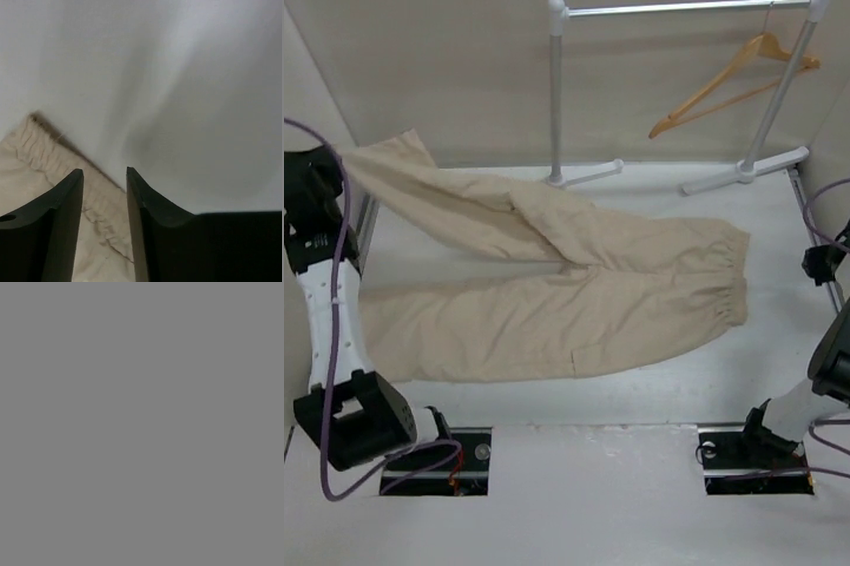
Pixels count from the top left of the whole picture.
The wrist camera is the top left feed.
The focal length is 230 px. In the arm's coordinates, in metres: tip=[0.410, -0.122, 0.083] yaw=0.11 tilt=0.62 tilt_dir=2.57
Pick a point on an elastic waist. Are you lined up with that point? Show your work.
Elastic waist: at (94, 205)
Where the gripper would land if lowered straight down: (137, 139)
Error right in the image ~ -0.048 m
Error up in the image ~ -0.095 m
Image right, in the arm's axes = (cos(yaw), sin(yaw)) = (cos(0.11), sin(0.11)) = (0.994, 0.110)
Image up, in the arm's axes = (-sin(yaw), cos(yaw)) = (-0.110, 0.994)
Move = error right * image right + error up * image up = -0.048 * (0.994, 0.110) + (-0.095) * (-0.110, 0.994) = (-0.037, -0.100) m
New position = tip + move = (0.410, -0.122) + (-0.037, -0.100) = (0.373, -0.222) m
Distance to move = sqrt((-0.037)**2 + (-0.100)**2) = 0.107 m
Lined up (within 0.02 m)? 0.107 >= 0.02, so no
